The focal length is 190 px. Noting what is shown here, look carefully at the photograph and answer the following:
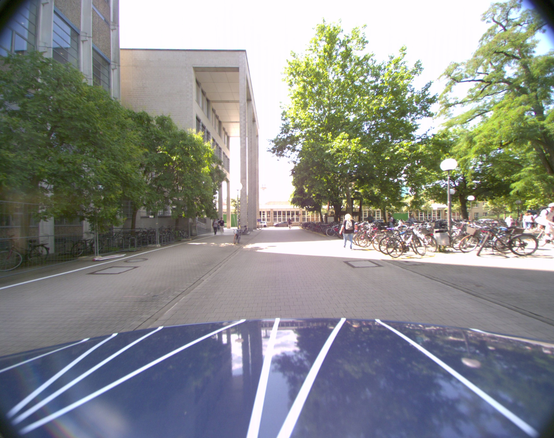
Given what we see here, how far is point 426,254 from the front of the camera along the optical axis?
7.72m

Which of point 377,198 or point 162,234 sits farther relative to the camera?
point 377,198

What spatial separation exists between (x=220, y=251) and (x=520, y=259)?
37.7ft

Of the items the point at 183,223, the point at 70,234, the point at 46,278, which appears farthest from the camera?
the point at 183,223

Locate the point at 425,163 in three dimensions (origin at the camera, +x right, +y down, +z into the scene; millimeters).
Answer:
(10154, -3953, 13430)

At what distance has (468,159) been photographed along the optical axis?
57.3ft

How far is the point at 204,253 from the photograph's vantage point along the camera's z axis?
953 centimetres

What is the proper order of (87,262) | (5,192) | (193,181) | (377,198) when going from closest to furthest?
(5,192), (87,262), (193,181), (377,198)

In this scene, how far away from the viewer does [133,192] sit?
8540 millimetres

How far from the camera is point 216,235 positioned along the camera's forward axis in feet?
67.4

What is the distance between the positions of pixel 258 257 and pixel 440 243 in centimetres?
731

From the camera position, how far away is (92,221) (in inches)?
290

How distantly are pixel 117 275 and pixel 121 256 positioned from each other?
3.80m

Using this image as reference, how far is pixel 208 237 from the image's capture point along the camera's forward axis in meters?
18.6

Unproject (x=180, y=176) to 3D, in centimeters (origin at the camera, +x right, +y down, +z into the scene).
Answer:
(-603, -279, 1206)

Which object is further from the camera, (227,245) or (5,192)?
(227,245)

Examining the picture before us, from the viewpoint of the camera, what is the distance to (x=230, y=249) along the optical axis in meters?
10.8

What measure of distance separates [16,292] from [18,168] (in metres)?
3.20

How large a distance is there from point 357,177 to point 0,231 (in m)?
26.7

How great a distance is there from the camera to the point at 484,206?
50268 mm

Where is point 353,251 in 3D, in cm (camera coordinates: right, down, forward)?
(349, 141, 902)

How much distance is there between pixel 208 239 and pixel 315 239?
862 cm
